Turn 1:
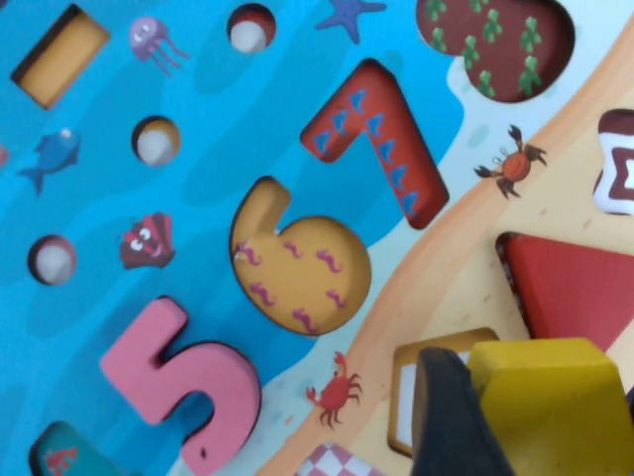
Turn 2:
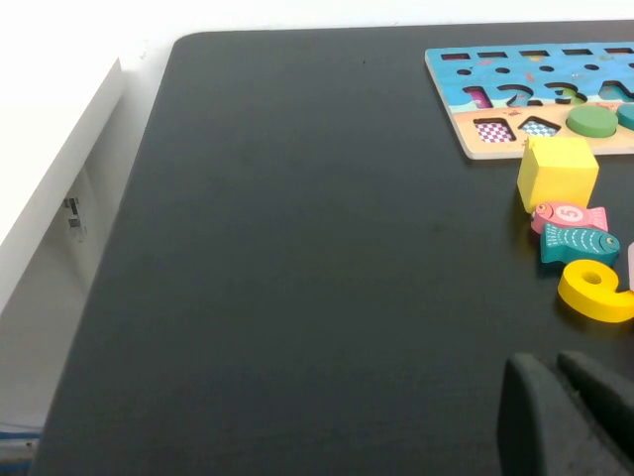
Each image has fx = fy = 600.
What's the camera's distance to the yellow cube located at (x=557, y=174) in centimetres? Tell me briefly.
Around 37.8 centimeters.
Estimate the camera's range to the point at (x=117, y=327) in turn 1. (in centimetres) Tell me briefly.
Roughly 13.9 centimeters.
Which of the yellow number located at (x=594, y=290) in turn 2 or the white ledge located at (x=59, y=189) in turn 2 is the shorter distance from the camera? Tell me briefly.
The yellow number is in front.
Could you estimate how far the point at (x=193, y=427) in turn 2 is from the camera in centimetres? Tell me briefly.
Maybe 27.3 centimeters.
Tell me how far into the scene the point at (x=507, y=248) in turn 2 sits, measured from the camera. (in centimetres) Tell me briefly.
Around 37.0 centimeters.
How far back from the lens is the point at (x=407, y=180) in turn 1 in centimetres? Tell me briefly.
About 14.1 centimeters.
